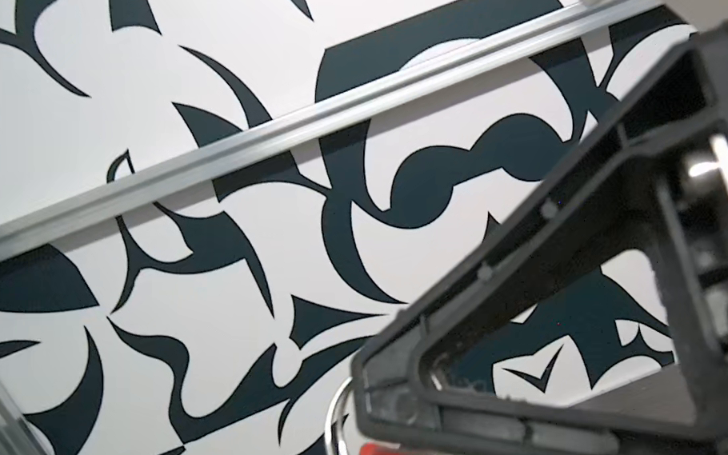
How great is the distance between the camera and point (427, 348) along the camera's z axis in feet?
0.309

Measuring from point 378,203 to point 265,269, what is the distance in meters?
0.150

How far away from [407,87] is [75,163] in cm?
35.3

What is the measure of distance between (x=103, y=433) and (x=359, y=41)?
530 millimetres

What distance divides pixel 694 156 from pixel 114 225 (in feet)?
2.185

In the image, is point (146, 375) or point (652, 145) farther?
point (146, 375)

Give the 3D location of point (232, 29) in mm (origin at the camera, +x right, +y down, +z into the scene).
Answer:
(-122, -181, 612)

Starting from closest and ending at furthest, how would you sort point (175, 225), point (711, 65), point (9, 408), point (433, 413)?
point (711, 65) < point (433, 413) < point (175, 225) < point (9, 408)

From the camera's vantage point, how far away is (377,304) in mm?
661

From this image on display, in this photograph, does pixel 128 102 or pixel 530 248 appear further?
pixel 128 102

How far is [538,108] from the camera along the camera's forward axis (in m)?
0.604

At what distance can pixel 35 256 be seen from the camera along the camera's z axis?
67.4 centimetres

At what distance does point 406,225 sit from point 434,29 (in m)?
0.201

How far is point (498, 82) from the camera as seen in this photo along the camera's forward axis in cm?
60.2

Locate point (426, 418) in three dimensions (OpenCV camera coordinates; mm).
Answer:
(11, 32, 92)

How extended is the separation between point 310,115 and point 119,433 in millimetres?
435

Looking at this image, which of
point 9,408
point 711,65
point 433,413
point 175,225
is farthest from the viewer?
point 9,408

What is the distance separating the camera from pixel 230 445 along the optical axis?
705 mm

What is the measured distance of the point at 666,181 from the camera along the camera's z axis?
76 millimetres

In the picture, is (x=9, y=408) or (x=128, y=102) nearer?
(x=128, y=102)

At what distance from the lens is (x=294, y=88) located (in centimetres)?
61.7

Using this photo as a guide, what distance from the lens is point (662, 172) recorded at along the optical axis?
0.075 meters

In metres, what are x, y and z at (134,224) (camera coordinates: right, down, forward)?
(-0.239, 0.002, 0.661)
